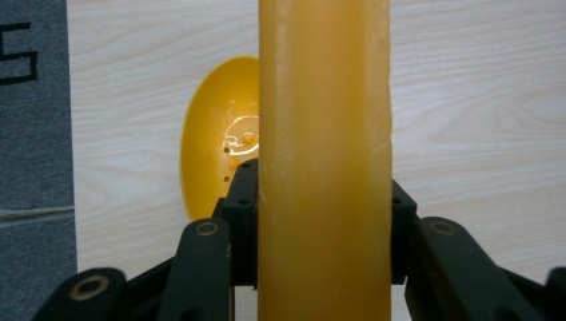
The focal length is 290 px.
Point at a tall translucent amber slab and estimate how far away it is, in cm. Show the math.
Position in the image: (325, 110)
Endpoints: (259, 160), (390, 160)
Size in pixels = 390 − 259 = 131 px
Physical size ≈ 3.1 cm
Distance = focal length × physical size ÷ size in pixels = 290 × 3.1 ÷ 131 = 6.9 cm
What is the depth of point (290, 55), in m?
0.065
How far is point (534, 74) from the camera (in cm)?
25.6
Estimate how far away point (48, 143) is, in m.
0.910
